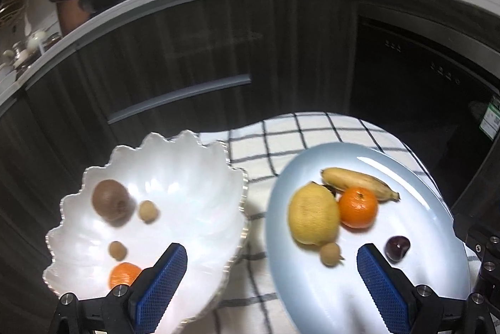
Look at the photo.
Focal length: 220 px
Input: Guess how far the dimpled lemon is from the lens. A rough figure will do. Don't use digits.
Output: eight inches
Input: which is nearer, the plate at pixel (330,306) or the scalloped white bowl
Output: the plate
Input: For my lab report, what is the width of the dimpled lemon? A rough figure will do. Don't use digits.
Output: two inches
